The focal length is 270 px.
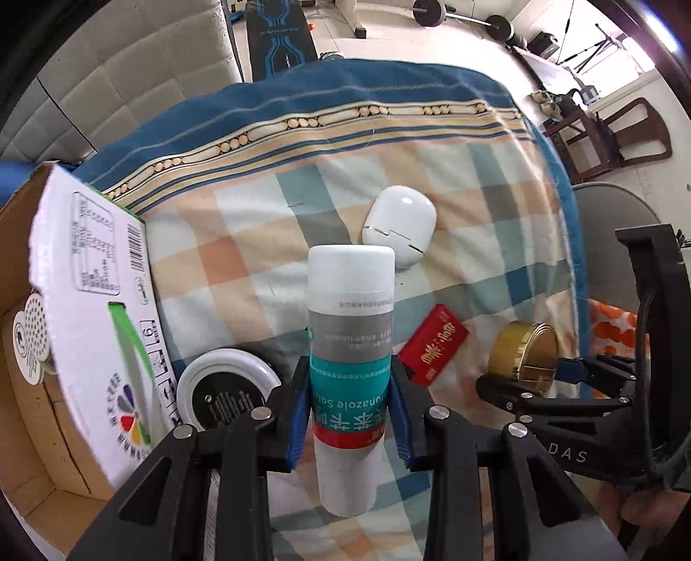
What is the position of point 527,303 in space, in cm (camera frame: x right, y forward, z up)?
(17.2, 21.0, -0.8)

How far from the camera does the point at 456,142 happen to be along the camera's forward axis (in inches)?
7.25

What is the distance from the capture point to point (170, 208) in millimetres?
160

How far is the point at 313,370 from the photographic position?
96mm

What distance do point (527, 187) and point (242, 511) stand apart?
0.286 m

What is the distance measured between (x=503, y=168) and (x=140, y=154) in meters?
0.317

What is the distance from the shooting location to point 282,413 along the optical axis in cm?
7.7

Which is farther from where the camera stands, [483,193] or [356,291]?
[483,193]

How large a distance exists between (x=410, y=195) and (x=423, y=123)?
0.233 ft

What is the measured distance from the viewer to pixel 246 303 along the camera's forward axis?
17.7 centimetres

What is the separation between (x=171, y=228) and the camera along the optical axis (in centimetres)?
16.2

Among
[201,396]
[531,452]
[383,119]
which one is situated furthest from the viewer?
[383,119]

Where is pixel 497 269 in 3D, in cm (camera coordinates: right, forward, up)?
(13.2, 20.6, 2.2)

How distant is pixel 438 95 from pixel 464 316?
199 mm

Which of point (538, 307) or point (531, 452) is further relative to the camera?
point (538, 307)

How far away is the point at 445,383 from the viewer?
20.3cm

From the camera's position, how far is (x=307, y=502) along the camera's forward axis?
0.181m

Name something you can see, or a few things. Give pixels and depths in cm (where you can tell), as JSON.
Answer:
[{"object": "round white-rimmed black lid", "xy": [227, 389], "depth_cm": 14.8}, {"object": "perforated white disc", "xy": [33, 341]}, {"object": "white oval case", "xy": [400, 225], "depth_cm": 18.4}, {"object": "checked blanket", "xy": [242, 225], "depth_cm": 17.4}, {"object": "white bottle", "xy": [351, 328], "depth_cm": 8.5}, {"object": "open cardboard box", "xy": [56, 302]}]
